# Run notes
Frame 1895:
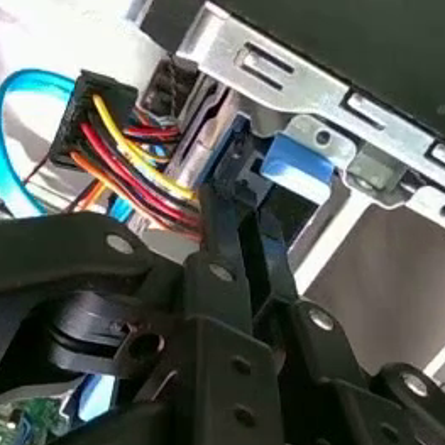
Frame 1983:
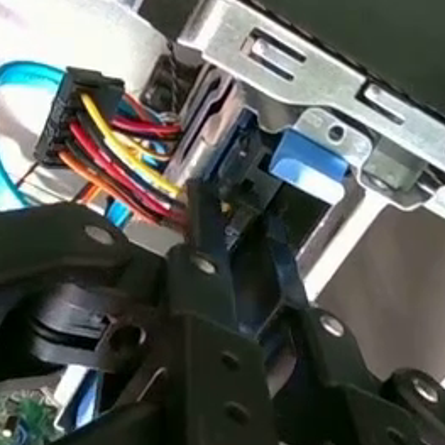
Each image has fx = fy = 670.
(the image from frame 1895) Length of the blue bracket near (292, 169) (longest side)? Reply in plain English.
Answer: The actual length of the blue bracket near (292, 169) is close to 0.016 metres.
